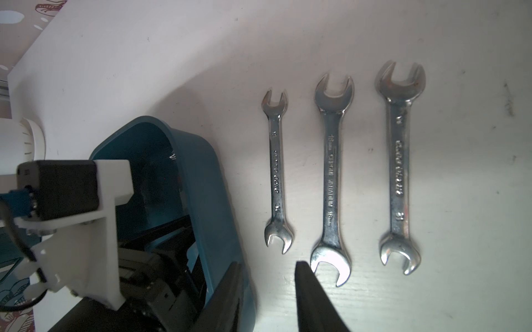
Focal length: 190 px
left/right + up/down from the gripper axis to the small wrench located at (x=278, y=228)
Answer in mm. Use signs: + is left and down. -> (-11, 48)
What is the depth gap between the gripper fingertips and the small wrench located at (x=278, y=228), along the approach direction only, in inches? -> 3.0
